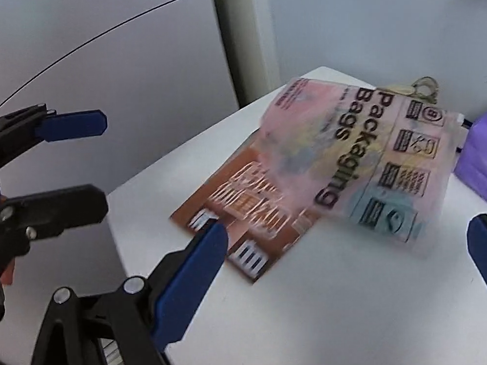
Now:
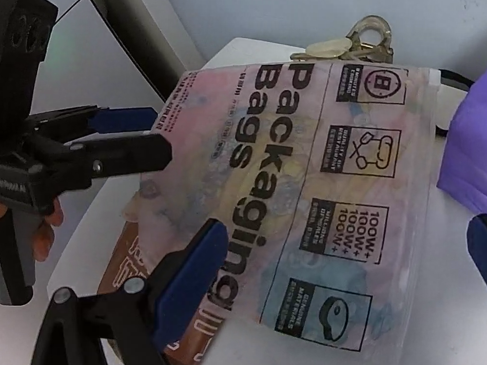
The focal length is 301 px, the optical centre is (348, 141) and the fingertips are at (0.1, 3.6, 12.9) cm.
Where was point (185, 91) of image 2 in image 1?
[299, 89]
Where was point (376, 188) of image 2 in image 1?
[423, 162]
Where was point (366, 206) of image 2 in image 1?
[417, 170]
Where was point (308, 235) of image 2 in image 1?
[383, 179]
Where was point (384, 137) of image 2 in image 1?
[430, 140]
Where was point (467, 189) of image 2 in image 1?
[471, 170]
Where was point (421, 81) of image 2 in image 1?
[452, 118]
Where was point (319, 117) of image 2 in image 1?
[394, 123]
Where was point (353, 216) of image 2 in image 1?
[410, 173]
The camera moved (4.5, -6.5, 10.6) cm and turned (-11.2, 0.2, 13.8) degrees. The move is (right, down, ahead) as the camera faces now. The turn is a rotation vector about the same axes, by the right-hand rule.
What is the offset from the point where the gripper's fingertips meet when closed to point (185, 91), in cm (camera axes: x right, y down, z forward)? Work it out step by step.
In image 1: (299, 89)
Lens distortion: too large to triangulate
Depth by eye ≈ 20.0 cm
Right of the camera ≈ -12.3 cm
Down from the camera ≈ -3.7 cm
From the fingertips = (right, down, depth) - fingertips = (-12.3, -3.7, 20.0) - (0.1, 3.6, 12.9) = (-12.4, -7.3, 7.1) cm
Between the fingers? no
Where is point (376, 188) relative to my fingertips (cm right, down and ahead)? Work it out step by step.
In image 1: (423, 162)
Lens distortion: small
Corrected for the turn = (423, 162) rotated by (11.2, -0.2, -13.8) degrees = (418, 85)
Shift in y = 85 - 188 = -103 px
Pixels from centre = 85 - 141 = -56 px
Depth = (focal length × move down - pixels from centre × move ahead) / shift = (301 × (-6.5) - (-56) × 10.6) / (-103) = (-1956.5 - (-593.6)) / (-103) = -1362.9 / (-103) = 13.2 cm
Right of the camera = (x - centre x) × depth / focal length = (376 - 348) × 13.2 / 301 = 1.2 cm
Down from the camera = (y - centre y) × depth / focal length = (188 - 141) × 13.2 / 301 = 2.1 cm
From the fingertips = (right, down, depth) - fingertips = (1.2, 2.1, 13.2) - (0.1, 3.6, 12.9) = (1.1, -1.5, 0.3) cm
Between the fingers? maybe
